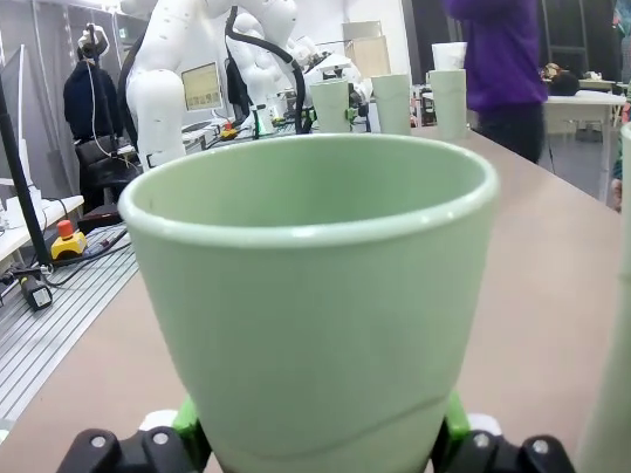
- How far does point (66,32) lie from the point of view of this shot?
- 156.4 inches
- How far is the cup near (313,293) from point (86,302)?
- 32.2 inches
- What's the camera depth reading for the cup near (313,293)?
- 2.3 inches
- Compare point (569,282) with point (263,323): which one is closer to the camera?
- Point (263,323)
- Is point (537,88) in front of point (48,432), as seen from the camera?
- No
- Please determine how far apart point (569,282) and point (66,32) are.
- 214.7 inches
- Estimate depth: point (493,95).
- 45.6 inches
